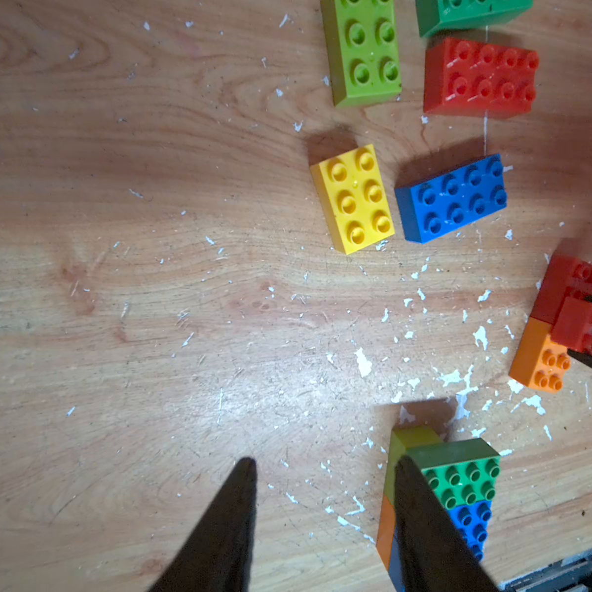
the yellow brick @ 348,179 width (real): 1.4 in
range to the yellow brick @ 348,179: 6.8 in
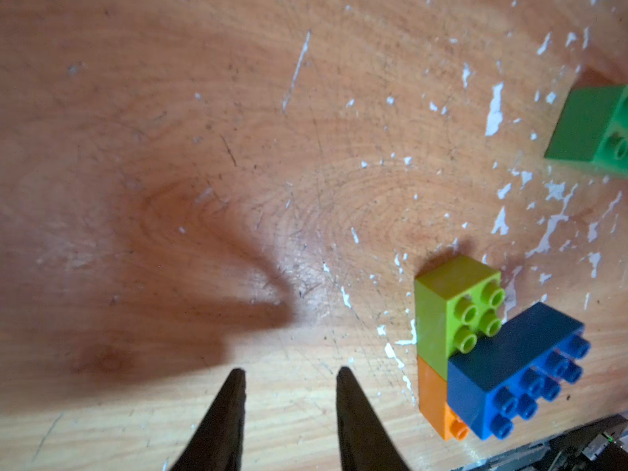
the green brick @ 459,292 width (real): 2.0 in
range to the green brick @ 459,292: 4.6 in
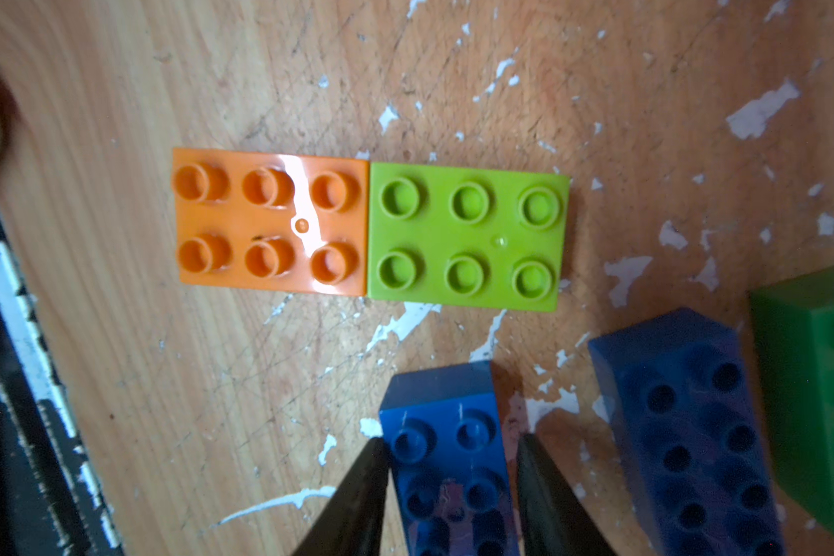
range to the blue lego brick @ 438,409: 3.4 in
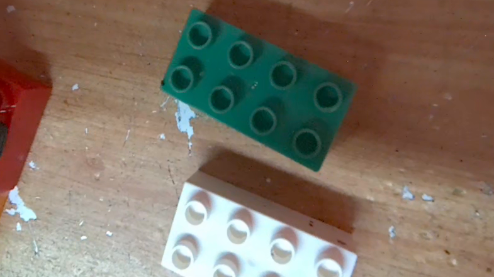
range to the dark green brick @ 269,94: 5.9 in
